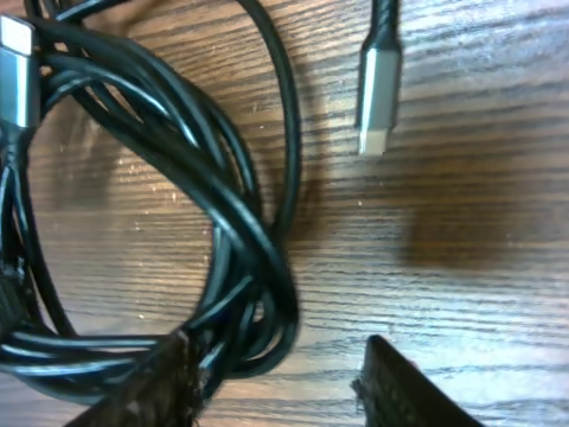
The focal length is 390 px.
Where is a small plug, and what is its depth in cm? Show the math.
Location: (376, 96)
Edge pixels: (359, 75), (400, 79)
Size in pixels = √((400 - 359)² + (79 - 75)²) = 41 px
True size ≈ 1.2 cm
Distance = focal length × true size / size in pixels = 390 × 1.2 / 41 = 11.4 cm
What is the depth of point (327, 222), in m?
0.13
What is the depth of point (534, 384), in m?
0.11
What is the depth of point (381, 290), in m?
0.12
